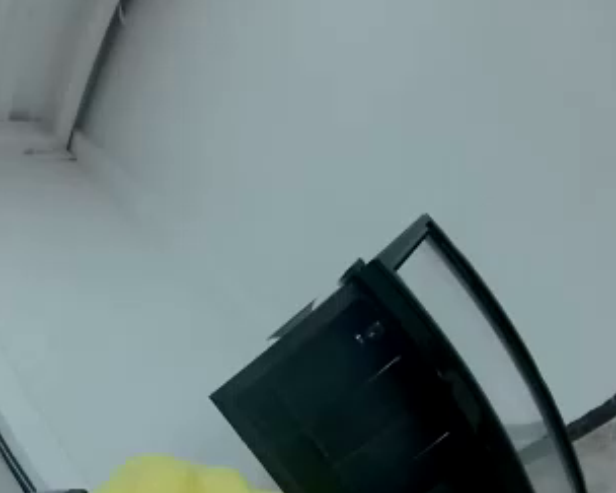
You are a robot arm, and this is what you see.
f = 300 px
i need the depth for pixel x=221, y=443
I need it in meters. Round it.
roughly 0.85 m
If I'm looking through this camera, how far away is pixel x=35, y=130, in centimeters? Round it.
roughly 130 cm
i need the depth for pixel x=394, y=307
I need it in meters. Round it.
roughly 0.53 m
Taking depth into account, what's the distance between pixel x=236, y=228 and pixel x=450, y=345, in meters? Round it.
roughly 1.01 m
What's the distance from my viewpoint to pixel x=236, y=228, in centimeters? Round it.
roughly 133 cm
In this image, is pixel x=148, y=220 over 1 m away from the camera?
yes
